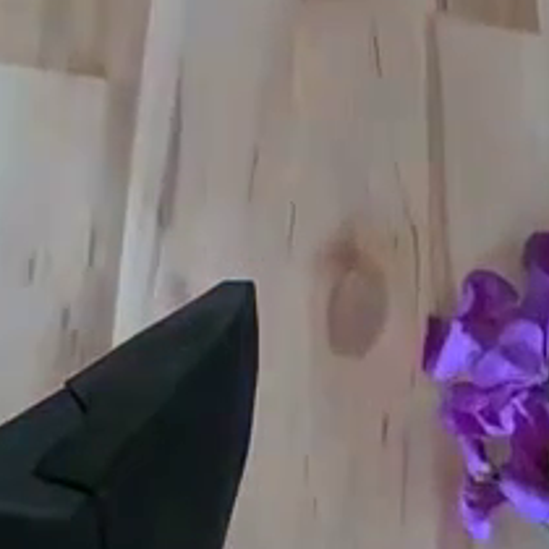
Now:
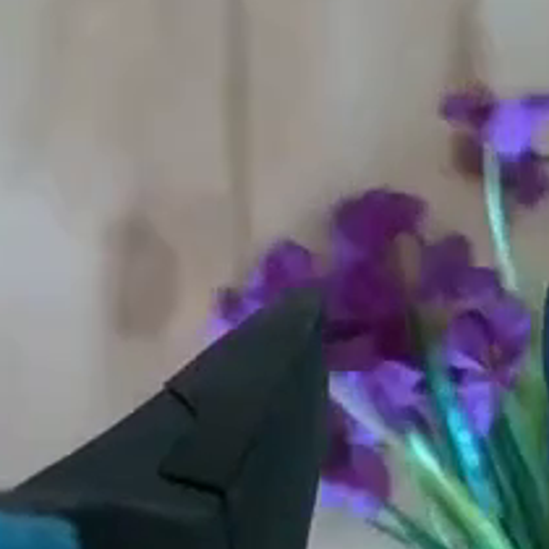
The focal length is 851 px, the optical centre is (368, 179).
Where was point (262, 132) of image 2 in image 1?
[460, 167]
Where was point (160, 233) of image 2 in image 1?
[369, 259]
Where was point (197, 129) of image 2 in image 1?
[401, 162]
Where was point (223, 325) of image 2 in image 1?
[426, 349]
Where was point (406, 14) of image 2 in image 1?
out of view
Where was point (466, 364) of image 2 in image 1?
out of view
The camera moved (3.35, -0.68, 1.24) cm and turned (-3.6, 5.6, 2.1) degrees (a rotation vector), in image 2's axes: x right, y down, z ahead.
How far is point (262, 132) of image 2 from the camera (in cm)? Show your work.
Match in image 1: (460, 167)
Lens distortion: small
Without the rotation = (460, 167) rotated by (3.6, -5.6, -2.1) degrees = (375, 112)
Parallax in x = 375 − 262 = 113 px
Pixels from centre = 375 − 368 = 7 px
Depth = (focal length × move right − pixels from centre × move ahead) ÷ parallax = (851 × 3.35 − 7 × 1.24) ÷ 113 = (2850.85 − 8.68) ÷ 113 = 2842.17 ÷ 113 = 25.2 cm
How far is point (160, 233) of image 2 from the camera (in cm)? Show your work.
Match in image 1: (369, 259)
Lens distortion: small
Without the rotation = (369, 259) rotated by (3.6, -5.6, -2.1) degrees = (288, 207)
Parallax in x = 288 − 160 = 128 px
Pixels from centre = 288 − 368 = -80 px
Depth = (focal length × move right − pixels from centre × move ahead) ÷ parallax = (851 × 3.35 − (-80) × 1.24) ÷ 128 = (2850.85 − (-99.2)) ÷ 128 = 2950.05 ÷ 128 = 23.0 cm
